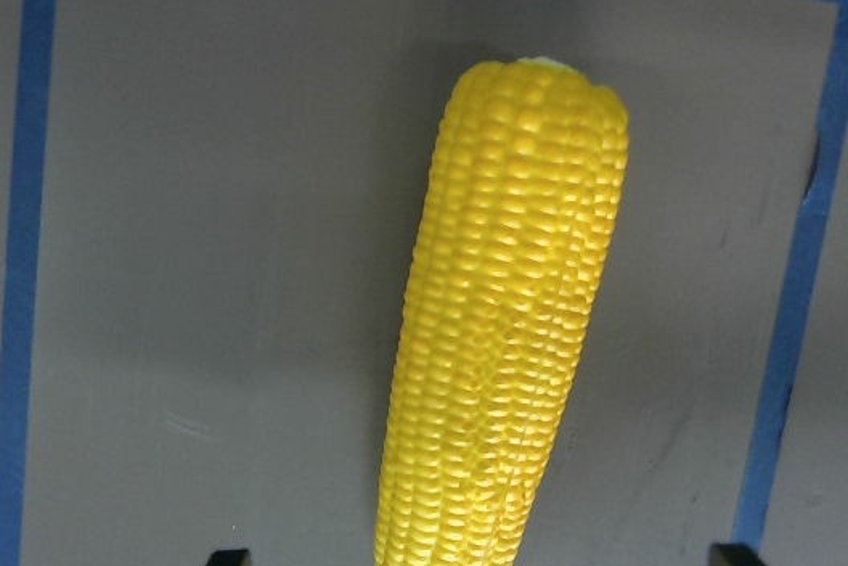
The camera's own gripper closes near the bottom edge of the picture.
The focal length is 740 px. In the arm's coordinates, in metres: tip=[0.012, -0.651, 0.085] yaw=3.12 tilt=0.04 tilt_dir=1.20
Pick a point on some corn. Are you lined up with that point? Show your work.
Corn: pixel (527, 172)
Spot straight below the gripper: (464, 497)
Offset right in the image ≈ 0.015 m
Offset up in the image ≈ 0.084 m
Image right, in the arm's axes = (cos(yaw), sin(yaw)) = (cos(3.12), sin(3.12)) = (-1.000, 0.022)
Image up, in the arm's axes = (-sin(yaw), cos(yaw)) = (-0.022, -1.000)
Move = offset right × image right + offset up × image up = 0.015 × (-1.000, 0.022) + 0.084 × (-0.022, -1.000) = (-0.017, -0.084) m
New position = tip + move = (0.012, -0.651) + (-0.017, -0.084) = (-0.005, -0.735) m
Length of the move = √((-0.017)² + (-0.084)²) = 0.086 m
Lined up (within 0.02 m)? 0.086 ≥ 0.02, so no
